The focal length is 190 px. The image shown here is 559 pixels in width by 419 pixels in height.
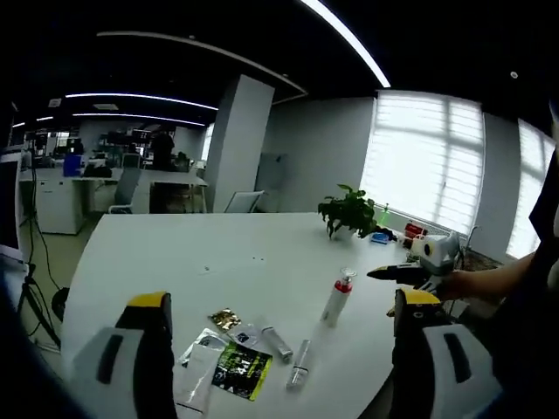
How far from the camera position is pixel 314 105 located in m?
3.149

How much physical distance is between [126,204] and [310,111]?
336.0 cm

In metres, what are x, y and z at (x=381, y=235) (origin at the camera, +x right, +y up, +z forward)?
(0.730, -0.198, 1.234)

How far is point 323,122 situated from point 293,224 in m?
2.470

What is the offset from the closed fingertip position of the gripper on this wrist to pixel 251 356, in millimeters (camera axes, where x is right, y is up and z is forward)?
(-63, -249, 157)

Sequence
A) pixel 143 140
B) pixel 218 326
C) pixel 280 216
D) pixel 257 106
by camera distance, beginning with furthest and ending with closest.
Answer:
pixel 143 140, pixel 257 106, pixel 280 216, pixel 218 326

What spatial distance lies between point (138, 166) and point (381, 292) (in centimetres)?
428.7

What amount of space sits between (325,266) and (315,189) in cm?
247.4

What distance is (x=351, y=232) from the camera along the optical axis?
112.2cm

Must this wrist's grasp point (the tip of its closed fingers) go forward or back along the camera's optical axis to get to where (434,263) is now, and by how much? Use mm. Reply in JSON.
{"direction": "forward", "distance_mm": 117}

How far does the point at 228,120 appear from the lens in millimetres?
2585

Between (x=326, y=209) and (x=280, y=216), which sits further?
(x=280, y=216)

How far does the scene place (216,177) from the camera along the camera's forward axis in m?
2.791

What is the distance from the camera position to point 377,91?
2.234 m

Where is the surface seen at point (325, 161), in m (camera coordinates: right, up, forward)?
(0.702, 0.804, 2.983)

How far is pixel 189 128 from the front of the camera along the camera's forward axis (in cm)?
527.2

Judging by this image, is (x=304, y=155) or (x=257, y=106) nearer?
(x=257, y=106)

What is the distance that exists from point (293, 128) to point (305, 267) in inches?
133.04

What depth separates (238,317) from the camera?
391mm

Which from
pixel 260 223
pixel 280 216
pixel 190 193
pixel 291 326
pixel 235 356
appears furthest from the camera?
pixel 190 193

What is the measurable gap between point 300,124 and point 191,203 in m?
2.666

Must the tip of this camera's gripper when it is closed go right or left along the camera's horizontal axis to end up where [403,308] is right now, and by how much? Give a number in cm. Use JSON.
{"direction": "right", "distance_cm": 6.9}

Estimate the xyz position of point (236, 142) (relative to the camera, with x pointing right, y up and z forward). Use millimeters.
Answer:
(-770, 1073, 2796)

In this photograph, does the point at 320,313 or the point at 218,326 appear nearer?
the point at 218,326

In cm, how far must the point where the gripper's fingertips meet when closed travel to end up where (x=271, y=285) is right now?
47.6

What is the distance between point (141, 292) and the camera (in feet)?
1.133

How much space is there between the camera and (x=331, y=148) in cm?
289.8
